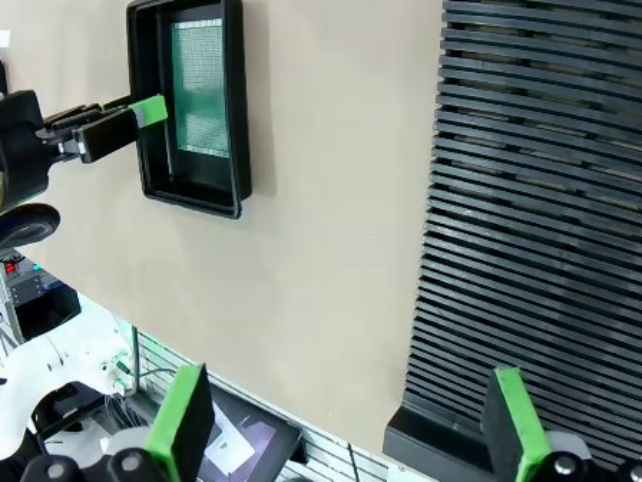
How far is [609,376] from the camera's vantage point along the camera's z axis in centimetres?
26.5

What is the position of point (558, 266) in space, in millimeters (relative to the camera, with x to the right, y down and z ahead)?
(134, 14, 269)

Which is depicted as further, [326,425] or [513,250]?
[326,425]

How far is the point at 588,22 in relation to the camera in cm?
21.6

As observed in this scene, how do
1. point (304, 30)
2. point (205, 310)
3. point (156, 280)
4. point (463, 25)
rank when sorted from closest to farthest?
point (463, 25) → point (304, 30) → point (205, 310) → point (156, 280)

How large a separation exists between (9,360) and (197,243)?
2.103 feet

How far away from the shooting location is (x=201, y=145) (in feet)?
1.495

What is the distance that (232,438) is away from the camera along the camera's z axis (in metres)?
0.763

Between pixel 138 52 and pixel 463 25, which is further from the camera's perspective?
pixel 138 52

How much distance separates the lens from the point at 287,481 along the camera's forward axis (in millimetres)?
803

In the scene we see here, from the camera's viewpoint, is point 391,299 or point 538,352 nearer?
point 538,352

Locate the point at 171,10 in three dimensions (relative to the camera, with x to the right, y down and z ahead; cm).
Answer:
(-13.7, -20.6, 41.8)

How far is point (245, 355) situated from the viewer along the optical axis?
1.698ft

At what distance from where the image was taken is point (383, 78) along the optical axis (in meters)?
0.326

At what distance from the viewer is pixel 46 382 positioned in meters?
0.871

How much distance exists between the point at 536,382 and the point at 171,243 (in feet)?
1.290

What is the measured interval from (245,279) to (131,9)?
27.6cm

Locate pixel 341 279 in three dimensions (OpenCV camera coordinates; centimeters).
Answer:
(1.6, 3.0, 40.4)

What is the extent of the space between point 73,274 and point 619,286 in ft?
2.469

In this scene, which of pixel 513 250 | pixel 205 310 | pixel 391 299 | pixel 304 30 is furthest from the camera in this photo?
pixel 205 310

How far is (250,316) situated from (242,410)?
14.38 inches

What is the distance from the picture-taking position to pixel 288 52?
0.365 m

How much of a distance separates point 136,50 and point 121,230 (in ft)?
0.809
